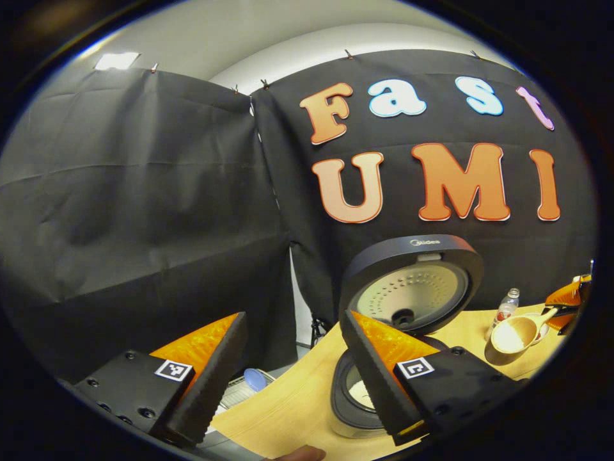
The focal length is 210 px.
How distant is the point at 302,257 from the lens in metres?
1.109

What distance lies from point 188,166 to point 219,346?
2.417ft

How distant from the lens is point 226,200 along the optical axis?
2.508 ft

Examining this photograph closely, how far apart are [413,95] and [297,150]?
25.94 inches

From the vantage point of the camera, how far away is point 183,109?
591 mm

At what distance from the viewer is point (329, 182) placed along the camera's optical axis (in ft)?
2.959

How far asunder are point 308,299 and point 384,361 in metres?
1.146

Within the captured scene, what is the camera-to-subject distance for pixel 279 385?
39.4cm

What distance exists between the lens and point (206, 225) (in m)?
0.665

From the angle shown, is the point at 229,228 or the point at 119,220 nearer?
the point at 119,220

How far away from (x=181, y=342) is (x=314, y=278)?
1.066 metres

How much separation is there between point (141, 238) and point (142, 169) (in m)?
0.249

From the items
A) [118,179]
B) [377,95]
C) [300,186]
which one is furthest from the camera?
[300,186]

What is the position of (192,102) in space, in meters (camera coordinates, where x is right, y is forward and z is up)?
(-0.486, 0.629, 0.649)

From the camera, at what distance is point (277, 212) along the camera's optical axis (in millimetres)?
1056

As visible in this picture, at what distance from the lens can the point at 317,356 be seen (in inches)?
20.54

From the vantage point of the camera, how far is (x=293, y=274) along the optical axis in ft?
3.792

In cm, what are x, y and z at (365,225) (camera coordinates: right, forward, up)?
(25.1, 85.0, 2.3)

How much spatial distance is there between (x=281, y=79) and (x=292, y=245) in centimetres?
111.9

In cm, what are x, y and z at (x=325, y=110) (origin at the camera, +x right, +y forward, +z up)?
(9.9, 81.1, 64.1)

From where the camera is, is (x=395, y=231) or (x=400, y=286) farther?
(x=395, y=231)

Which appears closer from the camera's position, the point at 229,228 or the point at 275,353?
the point at 229,228

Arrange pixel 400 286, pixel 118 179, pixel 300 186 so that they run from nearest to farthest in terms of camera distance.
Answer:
pixel 400 286 → pixel 118 179 → pixel 300 186
